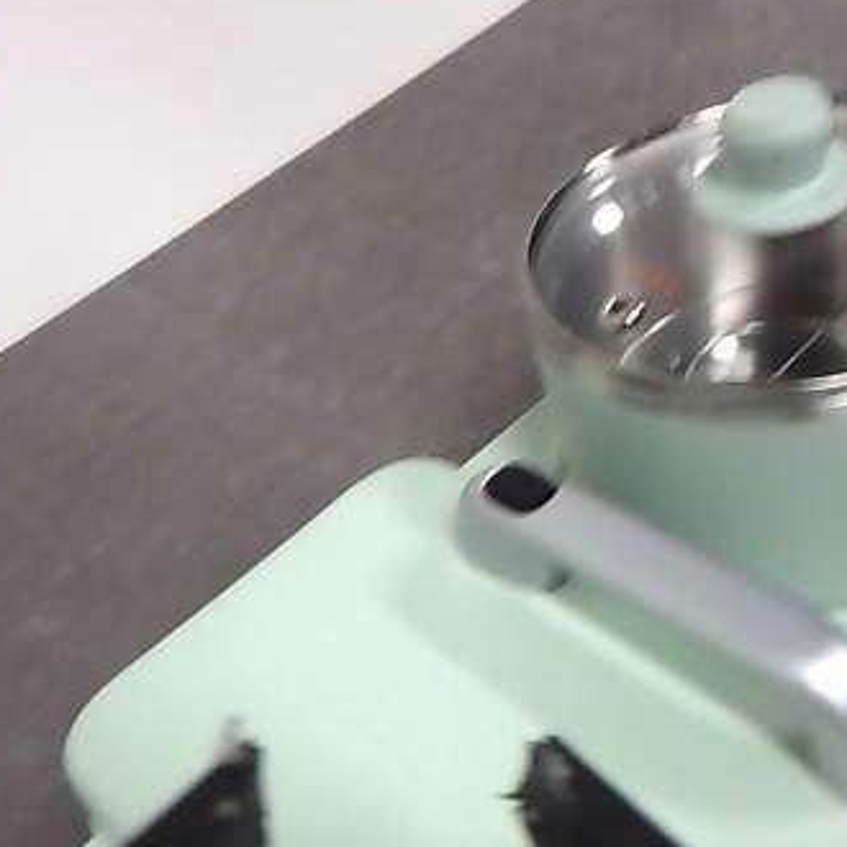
Prompt: Does the lid knob located at (778, 175) have a width larger than 89 millimetres? (Y/N)
Response: N

